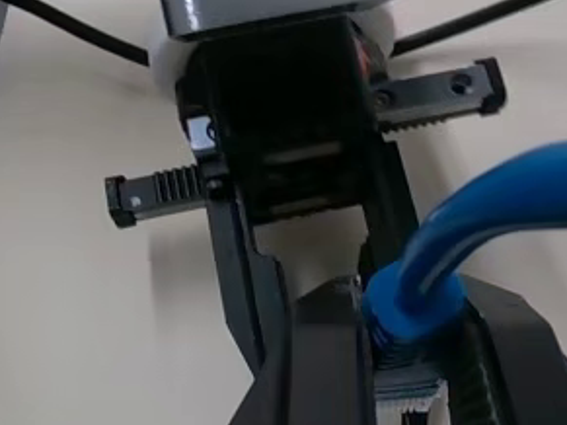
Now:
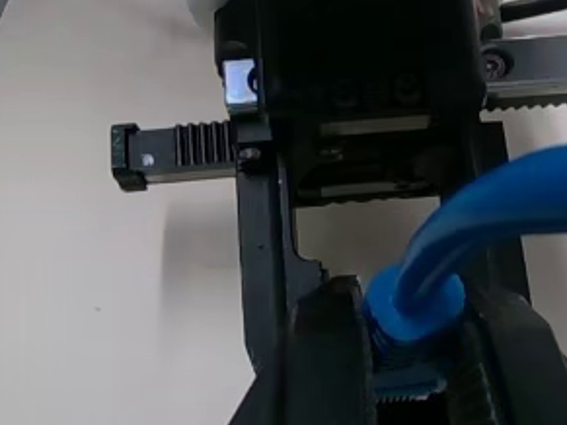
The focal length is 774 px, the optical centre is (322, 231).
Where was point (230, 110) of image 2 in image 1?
[196, 154]
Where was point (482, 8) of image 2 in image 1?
[369, 61]
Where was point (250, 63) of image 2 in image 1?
[207, 118]
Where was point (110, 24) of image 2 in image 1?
[80, 93]
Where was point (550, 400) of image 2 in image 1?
on the gripper
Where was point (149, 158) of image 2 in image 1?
[136, 200]
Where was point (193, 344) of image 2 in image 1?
[184, 337]
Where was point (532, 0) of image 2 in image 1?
[420, 37]
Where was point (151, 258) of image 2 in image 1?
[141, 277]
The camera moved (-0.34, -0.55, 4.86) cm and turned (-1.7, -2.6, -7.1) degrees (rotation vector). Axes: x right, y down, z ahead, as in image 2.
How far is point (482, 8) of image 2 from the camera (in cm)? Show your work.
In image 1: (369, 61)
Lens distortion: small
Corrected for the turn = (369, 61) rotated by (1.7, 2.6, 7.1) degrees = (427, 45)
Parallax in x = 427 - 482 = -55 px
Pixels from centre = 427 - 322 = 105 px
Depth = (focal length × move right - pixels from centre × move ahead) / parallax = (774 × (-0.34) - 105 × 4.86) / (-55) = (-263.16 - 510.3) / (-55) = -773.46 / (-55) = 14.1 cm
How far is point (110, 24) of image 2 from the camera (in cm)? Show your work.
In image 1: (80, 93)
Lens distortion: small
Corrected for the turn = (80, 93) rotated by (1.7, 2.6, 7.1) degrees = (137, 45)
Parallax in x = 137 - 110 = 27 px
Pixels from centre = 137 - 322 = -185 px
Depth = (focal length × move right - pixels from centre × move ahead) / parallax = (774 × (-0.34) - (-185) × 4.86) / 27 = (-263.16 - (-899.1)) / 27 = 635.94 / 27 = 23.6 cm
